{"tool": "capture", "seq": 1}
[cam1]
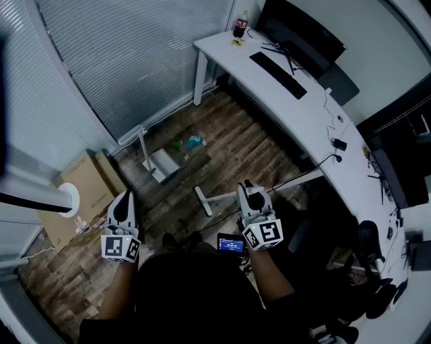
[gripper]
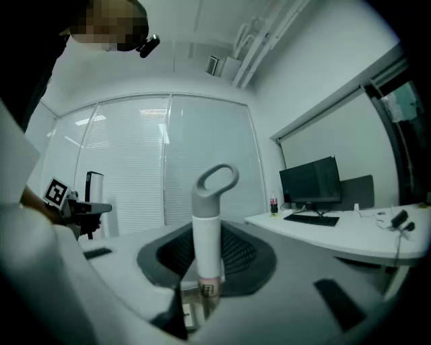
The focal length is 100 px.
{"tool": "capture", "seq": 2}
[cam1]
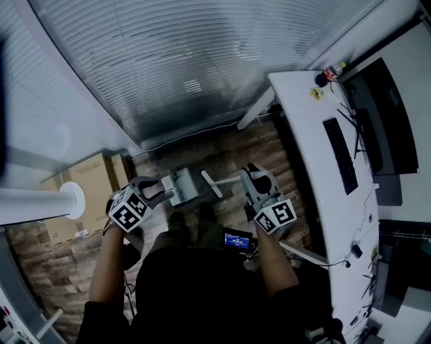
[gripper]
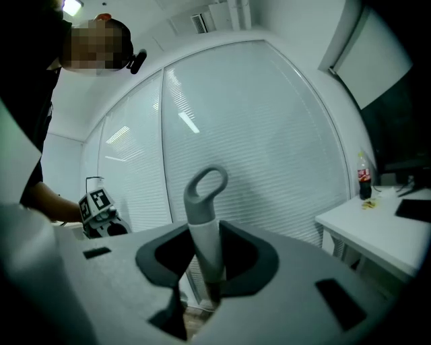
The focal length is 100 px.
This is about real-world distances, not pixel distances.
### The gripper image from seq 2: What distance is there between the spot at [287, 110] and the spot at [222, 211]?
approx. 69.6 centimetres

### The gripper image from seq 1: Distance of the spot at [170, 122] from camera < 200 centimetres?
yes

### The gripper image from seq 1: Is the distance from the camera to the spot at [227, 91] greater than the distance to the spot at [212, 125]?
yes

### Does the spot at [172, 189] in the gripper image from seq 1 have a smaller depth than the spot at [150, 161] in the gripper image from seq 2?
no

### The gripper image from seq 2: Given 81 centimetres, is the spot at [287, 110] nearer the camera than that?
yes

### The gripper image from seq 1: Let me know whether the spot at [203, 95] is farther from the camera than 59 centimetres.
yes

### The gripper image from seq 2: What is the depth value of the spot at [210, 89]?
approx. 59.3 centimetres

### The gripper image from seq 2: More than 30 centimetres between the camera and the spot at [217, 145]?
yes

